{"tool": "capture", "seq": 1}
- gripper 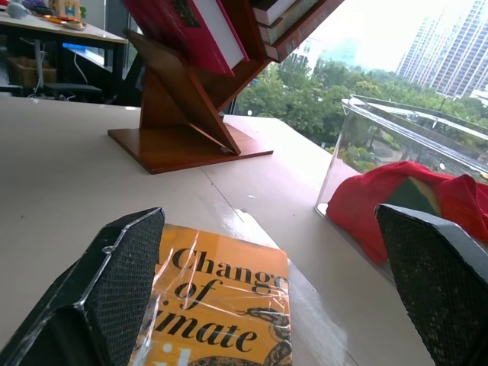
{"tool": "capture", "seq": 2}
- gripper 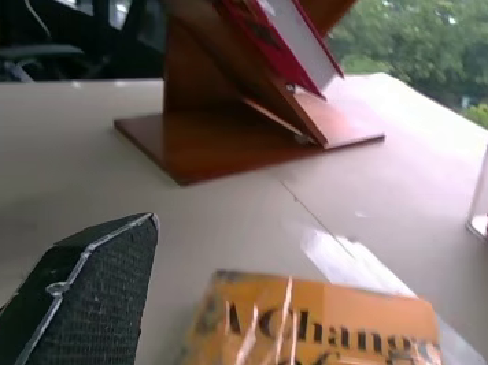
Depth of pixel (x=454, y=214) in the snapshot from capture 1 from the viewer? 27.4 cm or so.
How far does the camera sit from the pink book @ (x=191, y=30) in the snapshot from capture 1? Depth: 37.0 cm.
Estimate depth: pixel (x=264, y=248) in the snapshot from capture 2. Roughly 42.1 cm from the viewpoint.
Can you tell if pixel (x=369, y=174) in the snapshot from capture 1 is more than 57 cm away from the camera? No.
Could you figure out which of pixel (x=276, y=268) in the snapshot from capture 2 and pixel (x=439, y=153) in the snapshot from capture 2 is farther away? Pixel (x=439, y=153) in the snapshot from capture 2 is farther.
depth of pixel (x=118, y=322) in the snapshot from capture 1 Somewhere near 6.6 cm.
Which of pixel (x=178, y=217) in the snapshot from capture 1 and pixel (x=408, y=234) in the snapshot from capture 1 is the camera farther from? Pixel (x=178, y=217) in the snapshot from capture 1 is deeper.
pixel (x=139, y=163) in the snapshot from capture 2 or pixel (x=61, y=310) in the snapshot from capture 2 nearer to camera It's pixel (x=61, y=310) in the snapshot from capture 2.
